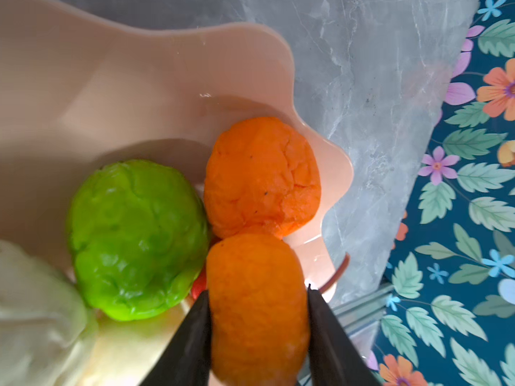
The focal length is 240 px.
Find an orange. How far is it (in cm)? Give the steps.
Location: (256, 309)
Opposite edges: (211, 312), (307, 306)
Size in the image = √((307 − 211)² + (312 − 306)²) = 96 px
Physical size ≈ 3.3 cm
Distance from the camera = focal length × physical size / size in the image = 240 × 3.3 / 96 = 8.2 cm
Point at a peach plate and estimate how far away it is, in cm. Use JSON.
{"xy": [10, 86], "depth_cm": 7.7}
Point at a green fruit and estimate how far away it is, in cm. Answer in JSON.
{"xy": [136, 238], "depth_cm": 9.8}
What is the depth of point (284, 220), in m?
0.125
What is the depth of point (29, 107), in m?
0.087
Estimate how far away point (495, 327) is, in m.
0.345
